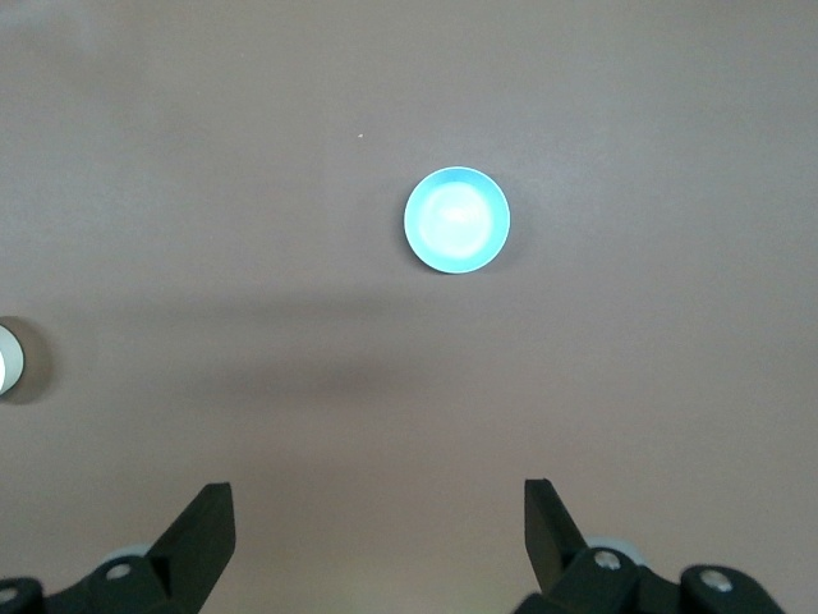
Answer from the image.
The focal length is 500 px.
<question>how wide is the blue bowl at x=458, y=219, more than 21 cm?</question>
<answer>No</answer>
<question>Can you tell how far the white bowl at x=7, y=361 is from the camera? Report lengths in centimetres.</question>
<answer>61.2 cm</answer>
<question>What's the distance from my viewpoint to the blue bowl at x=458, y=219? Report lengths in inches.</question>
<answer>23.4 in</answer>
